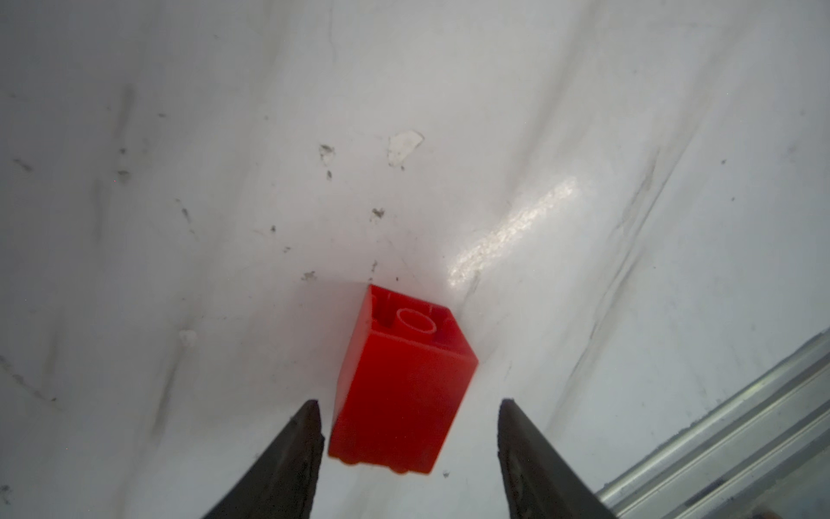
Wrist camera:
**Question:** Point the gripper at the red lego brick @ (x=410, y=363): going by the camera picture, up or down?
**Answer:** Up, toward the red lego brick @ (x=410, y=363).

